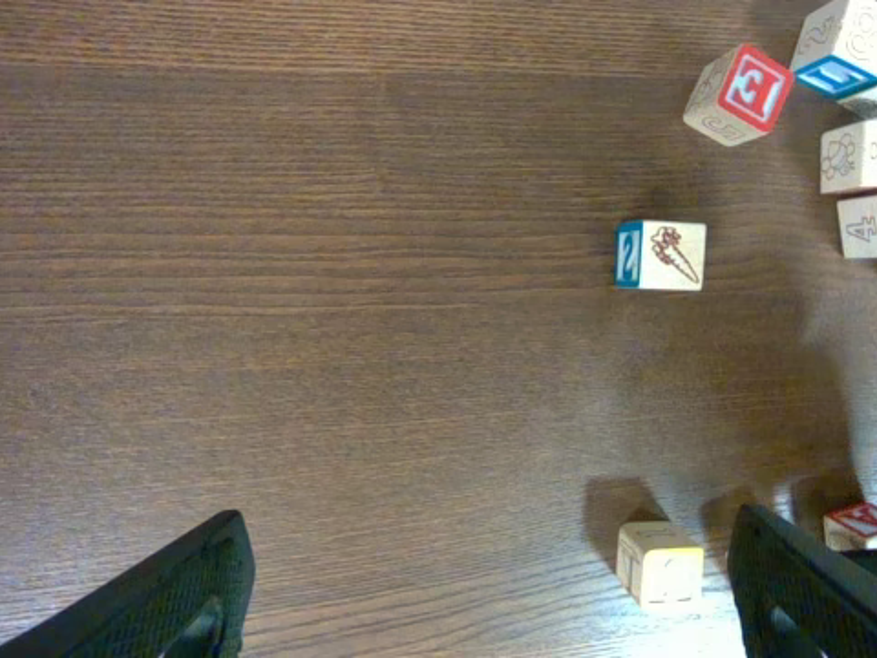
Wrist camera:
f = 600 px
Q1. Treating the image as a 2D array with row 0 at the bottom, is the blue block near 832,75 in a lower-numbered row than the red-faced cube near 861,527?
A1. No.

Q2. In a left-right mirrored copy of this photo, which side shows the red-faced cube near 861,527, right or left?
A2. Left.

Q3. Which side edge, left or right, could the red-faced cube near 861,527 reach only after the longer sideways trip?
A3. Left.

